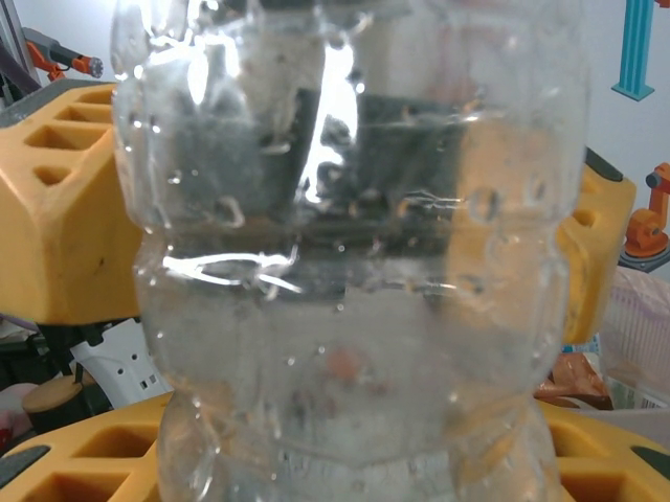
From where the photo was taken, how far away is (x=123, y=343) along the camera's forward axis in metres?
0.41

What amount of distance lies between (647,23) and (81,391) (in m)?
1.05

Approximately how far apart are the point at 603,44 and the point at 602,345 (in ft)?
1.40

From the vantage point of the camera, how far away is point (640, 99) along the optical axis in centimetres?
60.5

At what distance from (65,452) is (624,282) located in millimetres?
522

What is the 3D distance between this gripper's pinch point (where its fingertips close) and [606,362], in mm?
436

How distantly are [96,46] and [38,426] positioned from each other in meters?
0.62

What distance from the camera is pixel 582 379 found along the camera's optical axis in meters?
0.38

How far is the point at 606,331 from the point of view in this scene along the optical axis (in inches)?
18.41

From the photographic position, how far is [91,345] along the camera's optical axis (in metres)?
0.40

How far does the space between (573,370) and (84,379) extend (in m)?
0.76

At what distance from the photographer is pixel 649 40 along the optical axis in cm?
58.0

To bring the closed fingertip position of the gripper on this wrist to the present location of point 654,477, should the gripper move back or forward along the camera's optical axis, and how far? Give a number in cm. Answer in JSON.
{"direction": "back", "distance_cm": 3.8}

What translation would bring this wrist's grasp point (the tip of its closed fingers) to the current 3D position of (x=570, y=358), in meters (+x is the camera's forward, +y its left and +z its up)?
(0.303, -0.226, -0.071)

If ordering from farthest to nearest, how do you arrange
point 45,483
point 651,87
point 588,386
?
point 651,87 → point 588,386 → point 45,483

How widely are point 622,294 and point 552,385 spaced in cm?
14.8

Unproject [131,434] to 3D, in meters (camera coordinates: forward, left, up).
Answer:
(0.071, 0.036, -0.032)

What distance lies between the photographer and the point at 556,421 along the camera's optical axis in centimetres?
7.1

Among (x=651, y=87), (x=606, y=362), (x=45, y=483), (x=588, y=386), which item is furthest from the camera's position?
(x=651, y=87)

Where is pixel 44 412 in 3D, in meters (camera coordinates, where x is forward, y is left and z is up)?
(0.672, 0.480, -0.268)

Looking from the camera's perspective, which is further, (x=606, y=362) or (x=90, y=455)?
(x=606, y=362)

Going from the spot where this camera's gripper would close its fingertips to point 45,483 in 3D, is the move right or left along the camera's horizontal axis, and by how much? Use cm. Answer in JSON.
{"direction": "left", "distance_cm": 4.0}

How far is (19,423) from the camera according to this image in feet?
2.47

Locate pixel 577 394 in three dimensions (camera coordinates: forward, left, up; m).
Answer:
(0.377, -0.223, -0.134)

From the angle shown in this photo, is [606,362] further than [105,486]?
Yes

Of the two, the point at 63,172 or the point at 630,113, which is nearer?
the point at 63,172

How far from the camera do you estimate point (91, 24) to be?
59.7cm
